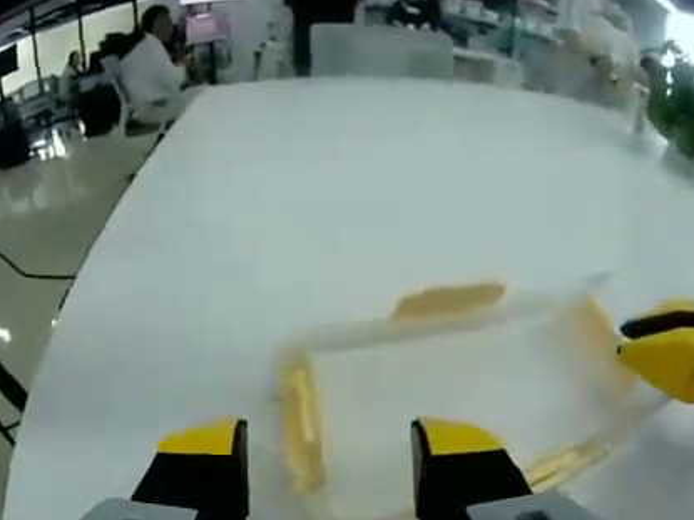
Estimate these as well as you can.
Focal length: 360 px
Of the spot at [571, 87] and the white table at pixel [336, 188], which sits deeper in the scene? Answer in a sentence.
Of the spot at [571, 87] and the white table at pixel [336, 188], the more remote from the camera is the spot at [571, 87].
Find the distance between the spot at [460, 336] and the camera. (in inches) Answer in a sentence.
The distance between the camera and the spot at [460, 336] comes out to 7.6 inches.
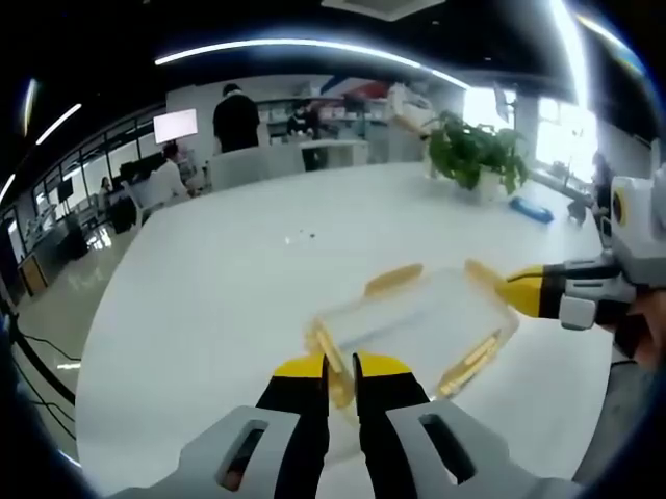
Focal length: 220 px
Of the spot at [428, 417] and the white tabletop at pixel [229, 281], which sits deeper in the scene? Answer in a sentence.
Of the spot at [428, 417] and the white tabletop at pixel [229, 281], the more remote from the camera is the white tabletop at pixel [229, 281].
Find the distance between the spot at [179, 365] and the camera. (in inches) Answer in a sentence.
The distance between the camera and the spot at [179, 365] comes out to 7.3 inches.
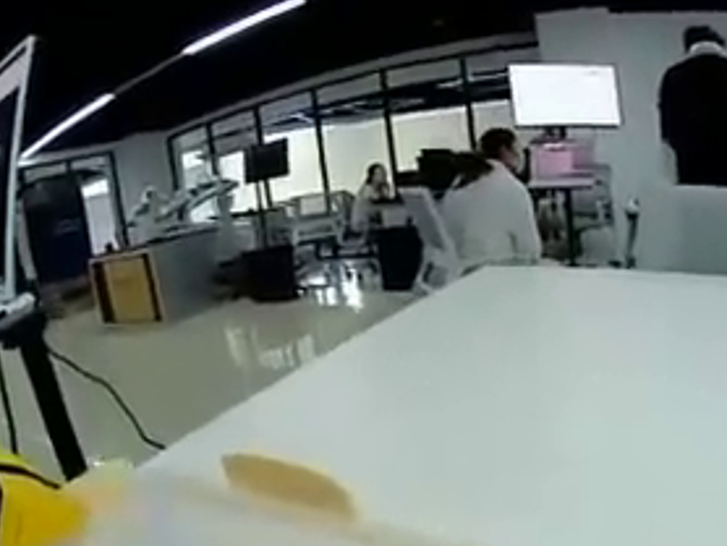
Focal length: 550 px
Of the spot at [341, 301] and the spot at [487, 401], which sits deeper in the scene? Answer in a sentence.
Of the spot at [341, 301] and the spot at [487, 401], the more remote from the camera is the spot at [341, 301].
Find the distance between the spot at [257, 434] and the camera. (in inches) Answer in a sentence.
The distance between the camera and the spot at [257, 434] comes out to 17.0 inches.
